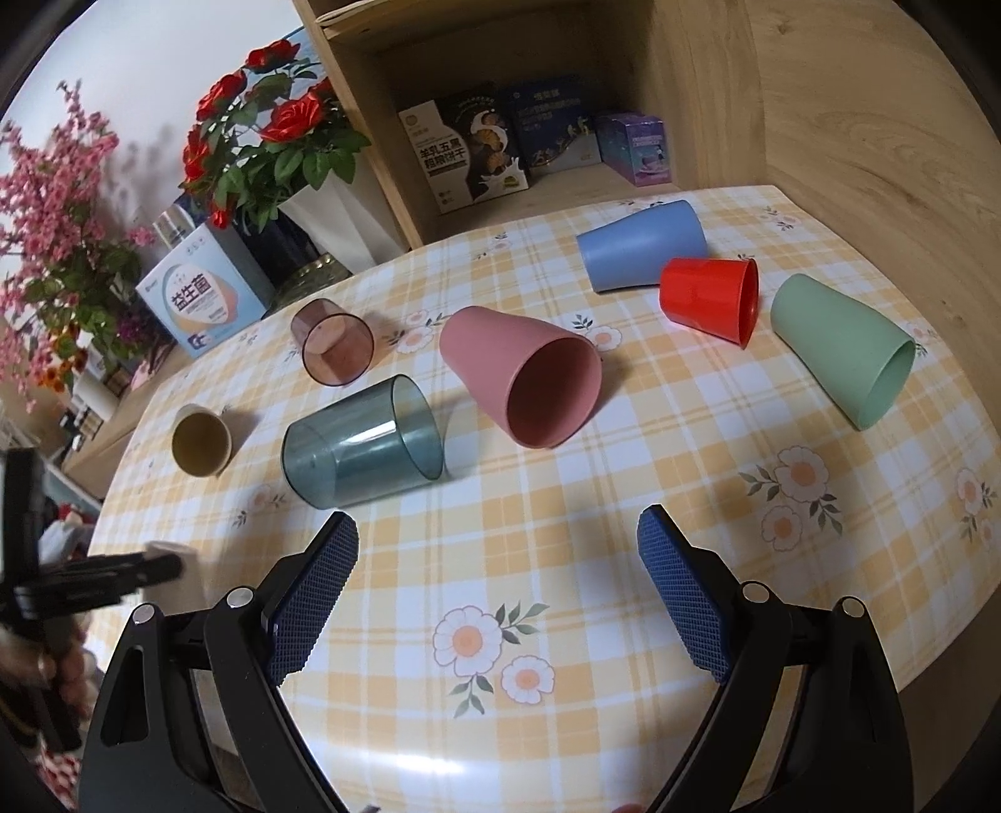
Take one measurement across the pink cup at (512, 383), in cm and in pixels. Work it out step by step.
Real size ≈ 6.3 cm
Opposite edges: (497, 424), (537, 320)
Apparent size = sqrt((537 - 497)^2 + (424 - 320)^2) = 111 px
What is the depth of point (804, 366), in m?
0.213
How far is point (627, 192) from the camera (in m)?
0.516
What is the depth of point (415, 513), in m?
0.240
